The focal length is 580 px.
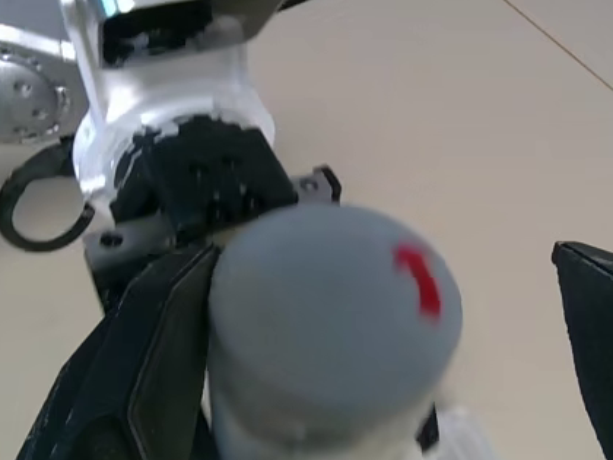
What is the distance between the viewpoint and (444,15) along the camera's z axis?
2.217 ft

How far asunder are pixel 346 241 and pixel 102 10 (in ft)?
0.26

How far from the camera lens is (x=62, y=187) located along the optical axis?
0.44 meters

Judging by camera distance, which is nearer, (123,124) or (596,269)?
(596,269)

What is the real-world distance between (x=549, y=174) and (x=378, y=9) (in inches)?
12.68

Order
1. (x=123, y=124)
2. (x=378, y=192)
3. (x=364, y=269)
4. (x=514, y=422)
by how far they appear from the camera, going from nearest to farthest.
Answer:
(x=364, y=269), (x=123, y=124), (x=514, y=422), (x=378, y=192)

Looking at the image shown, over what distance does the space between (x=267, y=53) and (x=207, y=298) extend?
51.6 cm

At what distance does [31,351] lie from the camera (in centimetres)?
34.8

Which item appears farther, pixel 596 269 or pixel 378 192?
pixel 378 192

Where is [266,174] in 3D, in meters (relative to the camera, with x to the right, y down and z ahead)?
(-0.011, -0.016, 0.168)

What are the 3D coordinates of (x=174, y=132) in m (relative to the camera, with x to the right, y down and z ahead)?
(-0.041, -0.030, 0.181)

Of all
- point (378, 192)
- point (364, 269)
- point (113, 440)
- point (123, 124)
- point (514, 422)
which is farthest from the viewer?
point (378, 192)

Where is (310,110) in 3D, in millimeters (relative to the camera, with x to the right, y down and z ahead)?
(4, -109, 526)

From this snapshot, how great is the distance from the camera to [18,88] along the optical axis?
232 mm

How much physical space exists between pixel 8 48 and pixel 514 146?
0.40 metres

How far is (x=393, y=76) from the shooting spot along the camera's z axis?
573 millimetres

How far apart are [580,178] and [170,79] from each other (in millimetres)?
391

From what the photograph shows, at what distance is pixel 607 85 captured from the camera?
57.5 centimetres

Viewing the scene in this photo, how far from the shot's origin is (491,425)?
0.31 m

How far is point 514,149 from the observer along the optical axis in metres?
0.49

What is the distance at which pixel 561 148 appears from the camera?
1.627 feet

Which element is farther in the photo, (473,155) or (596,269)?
(473,155)

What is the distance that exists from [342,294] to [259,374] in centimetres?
2.3
